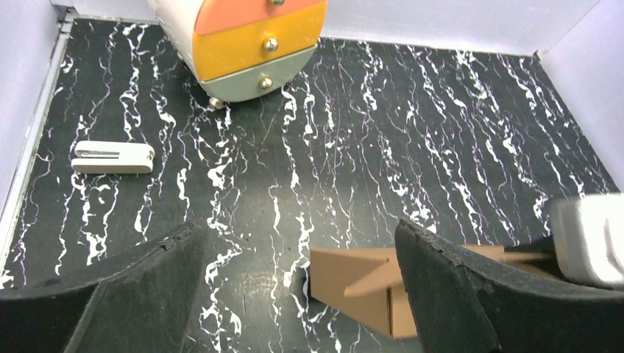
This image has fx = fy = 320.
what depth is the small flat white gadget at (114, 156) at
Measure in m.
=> 0.458m.
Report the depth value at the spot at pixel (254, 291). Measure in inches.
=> 17.3in.
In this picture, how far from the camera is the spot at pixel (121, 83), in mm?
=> 547mm.
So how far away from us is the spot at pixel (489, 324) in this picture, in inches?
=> 2.9in.
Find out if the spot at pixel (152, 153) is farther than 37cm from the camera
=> Yep.
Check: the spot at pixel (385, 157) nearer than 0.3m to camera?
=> Nope.
